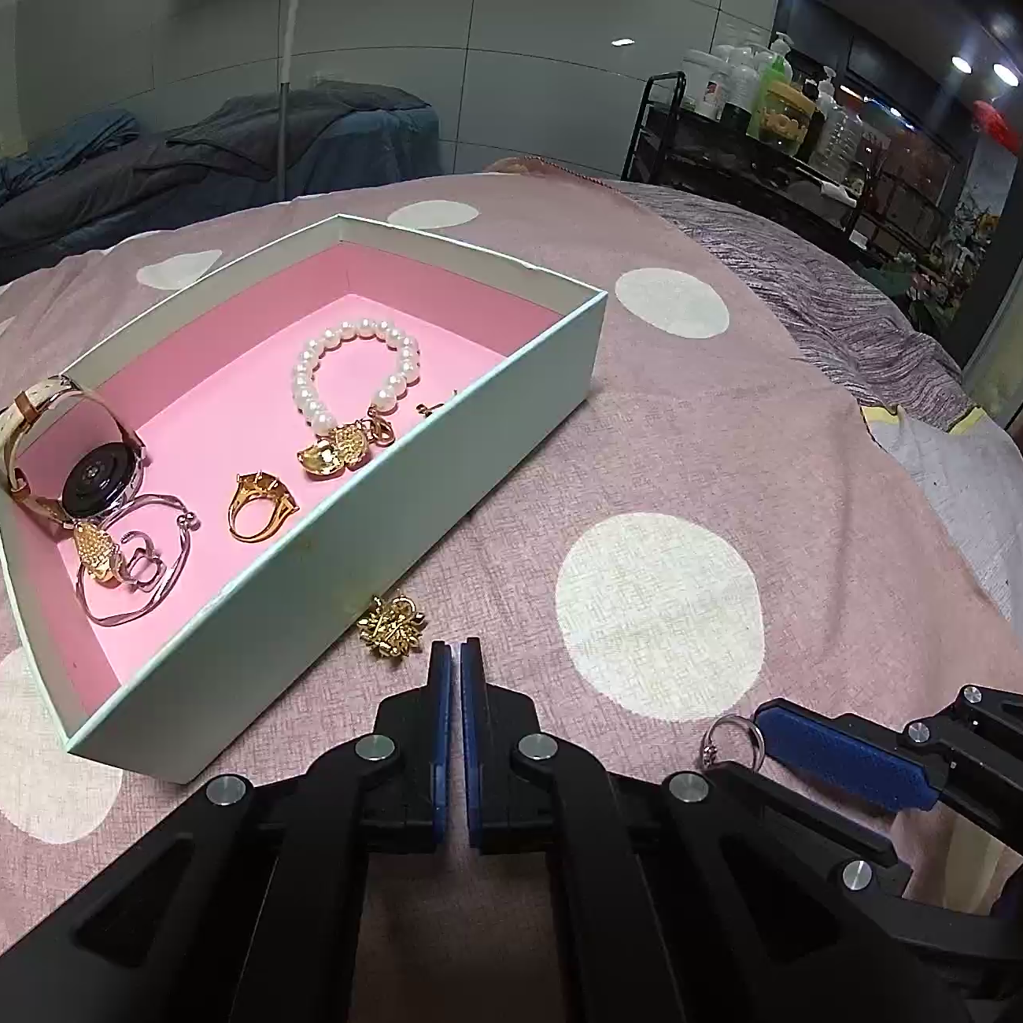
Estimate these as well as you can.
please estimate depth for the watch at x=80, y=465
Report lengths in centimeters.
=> 16.0 centimeters.
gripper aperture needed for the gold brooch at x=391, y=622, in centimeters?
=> 1.9 centimeters.
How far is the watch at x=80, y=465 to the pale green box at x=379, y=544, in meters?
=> 0.152 meters.
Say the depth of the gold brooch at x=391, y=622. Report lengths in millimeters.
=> 131 millimeters.
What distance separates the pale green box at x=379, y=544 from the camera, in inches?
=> 4.7 inches.
